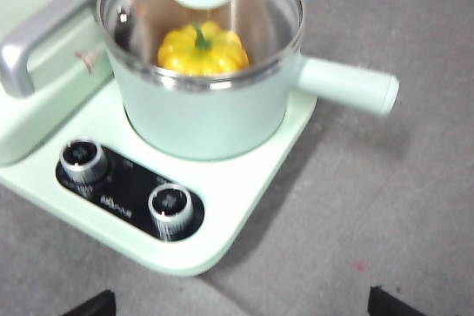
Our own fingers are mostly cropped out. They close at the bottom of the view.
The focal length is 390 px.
Along the approach axis, how far is the chrome handle ahead of the jaws? (in millimetres) A rough figure will do.
Still 223 millimeters.

Measure how far the chrome handle sits above or below the gripper's centerline in the wrist view. (in millimetres) A rough figure will do.
Roughly 77 millimeters up.

How far is the chrome handle displaced sideways from the gripper fingers? (in millimetres) A rough figure will do.
Just about 173 millimeters to the left.

